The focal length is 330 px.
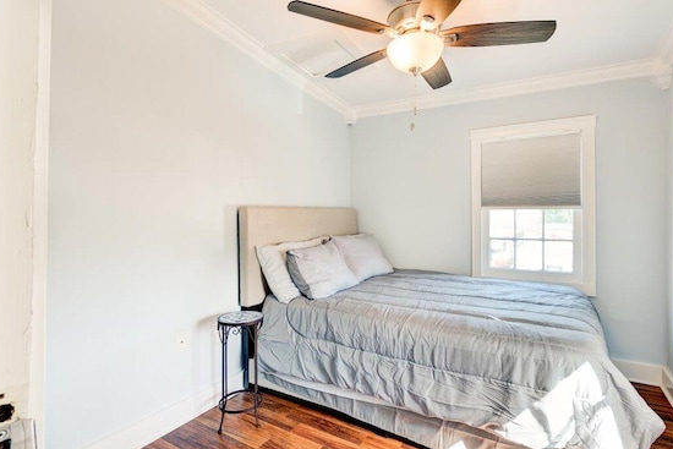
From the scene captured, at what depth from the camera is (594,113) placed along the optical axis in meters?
2.68

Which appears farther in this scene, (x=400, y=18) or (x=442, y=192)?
(x=442, y=192)

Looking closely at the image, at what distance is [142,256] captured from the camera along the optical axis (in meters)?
1.90

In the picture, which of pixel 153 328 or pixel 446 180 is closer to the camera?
pixel 153 328

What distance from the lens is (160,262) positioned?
6.53 feet

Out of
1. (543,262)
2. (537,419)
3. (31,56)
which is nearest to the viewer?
(31,56)

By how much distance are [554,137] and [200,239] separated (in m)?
3.02

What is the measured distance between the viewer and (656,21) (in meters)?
1.99

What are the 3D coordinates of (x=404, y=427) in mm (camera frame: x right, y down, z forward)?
(388, 1143, 1855)

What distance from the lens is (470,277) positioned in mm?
3067

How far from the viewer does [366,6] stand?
1.97m

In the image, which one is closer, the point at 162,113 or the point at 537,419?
the point at 537,419

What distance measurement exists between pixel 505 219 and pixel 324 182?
6.02ft

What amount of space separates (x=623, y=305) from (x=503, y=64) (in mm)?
2204

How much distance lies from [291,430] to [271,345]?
53 centimetres

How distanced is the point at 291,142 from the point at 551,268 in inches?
102

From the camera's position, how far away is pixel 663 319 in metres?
2.45

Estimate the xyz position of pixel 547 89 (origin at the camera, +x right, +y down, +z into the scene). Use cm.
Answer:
(190, -120, 285)

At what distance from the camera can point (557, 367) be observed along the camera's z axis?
1.45 meters

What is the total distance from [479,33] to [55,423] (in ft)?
9.19

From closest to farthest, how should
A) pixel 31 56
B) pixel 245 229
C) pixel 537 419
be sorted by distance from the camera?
pixel 31 56 < pixel 537 419 < pixel 245 229

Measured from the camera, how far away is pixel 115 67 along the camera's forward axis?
5.86 feet

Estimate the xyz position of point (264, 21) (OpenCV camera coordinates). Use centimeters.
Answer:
(-47, -134, 222)
